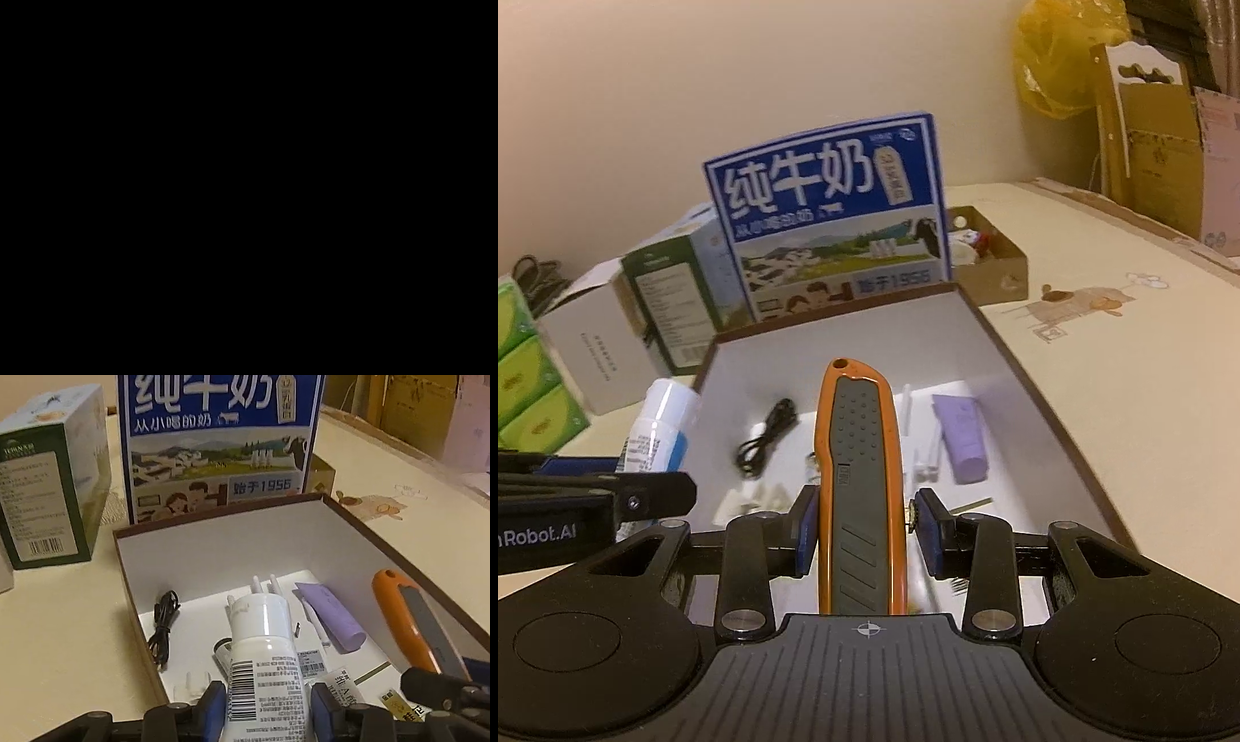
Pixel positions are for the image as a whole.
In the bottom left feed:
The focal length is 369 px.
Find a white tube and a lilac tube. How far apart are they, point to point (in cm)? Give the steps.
White tube: at (264, 682), depth ≈ 14.4 cm
Lilac tube: at (331, 617), depth ≈ 40.1 cm
Offset in the image plane ≈ 7.3 cm
Depth offset = 40.1 − 14.4 = 25.7 cm
Distance = √(offset in the image plane² + depth offset²) = √(7.3² + 25.7²) = 26.7 cm
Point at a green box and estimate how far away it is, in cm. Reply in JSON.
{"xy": [43, 485], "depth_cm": 37.3}
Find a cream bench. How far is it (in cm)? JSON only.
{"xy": [9, 662], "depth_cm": 33.0}
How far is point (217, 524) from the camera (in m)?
0.377
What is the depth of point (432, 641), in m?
0.185
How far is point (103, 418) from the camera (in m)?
0.548
